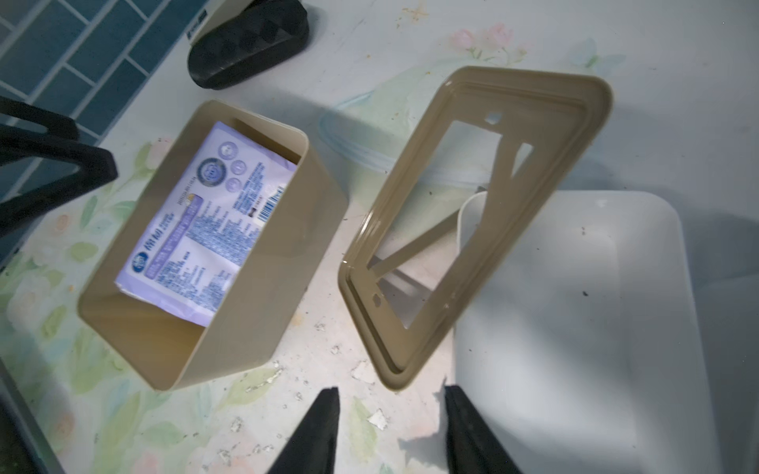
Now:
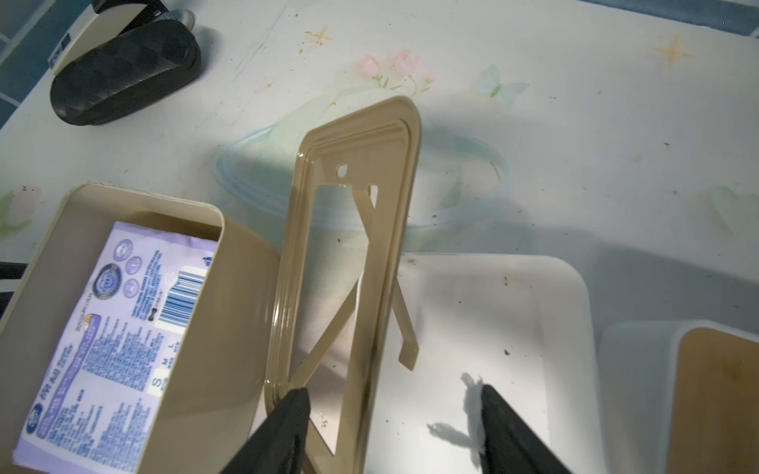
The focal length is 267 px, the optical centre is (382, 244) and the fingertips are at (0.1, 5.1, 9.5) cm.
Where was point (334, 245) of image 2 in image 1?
[425, 195]
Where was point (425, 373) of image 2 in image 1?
[500, 305]
